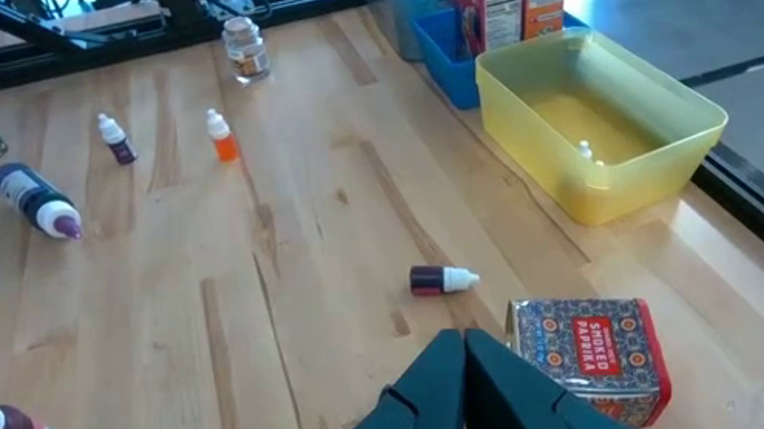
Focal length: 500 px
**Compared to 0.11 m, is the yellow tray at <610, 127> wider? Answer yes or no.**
Yes.

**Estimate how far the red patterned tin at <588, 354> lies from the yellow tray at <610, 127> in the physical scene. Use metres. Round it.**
About 0.28 m.

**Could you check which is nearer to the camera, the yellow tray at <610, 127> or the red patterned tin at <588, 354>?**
The red patterned tin.

